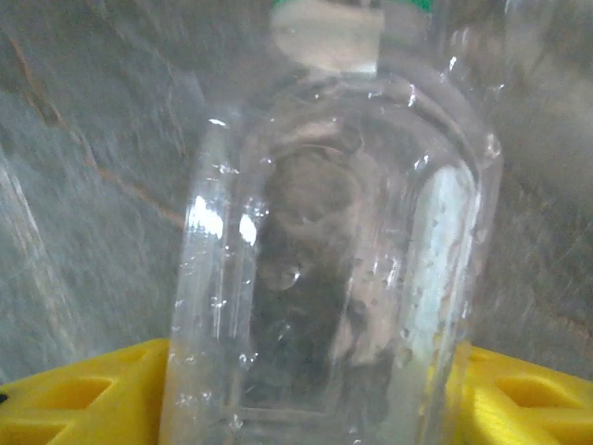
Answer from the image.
distance camera the spot at pixel (x=489, y=221)
Roughly is fine.

0.12 m

Tell me the distance between the camera and the spot at pixel (x=253, y=356). Roughly is fine.

0.11 m

Checking: how far is the spot at pixel (x=2, y=280) from my camera right now? Roughly is fine.

0.11 m

What's the range from the camera to the spot at pixel (x=334, y=14)? Roughly is fine.

0.11 m

Please tell me the depth of the spot at pixel (x=59, y=101) as seen from the camera. Roughly is fine.

0.11 m

